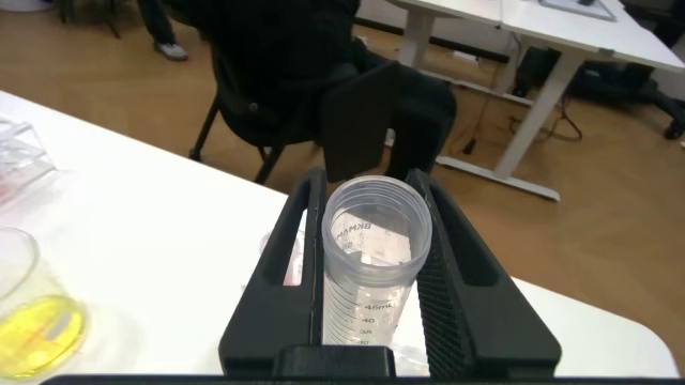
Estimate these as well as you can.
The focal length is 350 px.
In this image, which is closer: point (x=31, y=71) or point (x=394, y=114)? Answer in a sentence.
Between point (x=31, y=71) and point (x=394, y=114), the lens is nearest to point (x=394, y=114).
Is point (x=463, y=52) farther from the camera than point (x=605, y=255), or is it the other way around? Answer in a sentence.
When point (x=463, y=52) and point (x=605, y=255) are compared by camera distance, the farther is point (x=463, y=52).
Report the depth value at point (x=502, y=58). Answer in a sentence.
Seen from the camera, point (x=502, y=58) lies at a depth of 2.85 m.
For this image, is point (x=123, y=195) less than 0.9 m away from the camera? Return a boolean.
True
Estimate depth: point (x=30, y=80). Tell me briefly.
The camera's distance to point (x=30, y=80) comes out to 1.79 m.
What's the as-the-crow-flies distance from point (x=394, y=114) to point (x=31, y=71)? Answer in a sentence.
The vector from point (x=394, y=114) to point (x=31, y=71) has a length of 2.02 m.
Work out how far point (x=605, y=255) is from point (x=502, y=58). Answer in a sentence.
Measured point to point, point (x=605, y=255) and point (x=502, y=58) are 2.00 m apart.
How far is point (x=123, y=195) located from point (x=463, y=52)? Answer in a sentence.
Measured in 3D, the distance from point (x=123, y=195) to point (x=463, y=52) is 3.03 m.
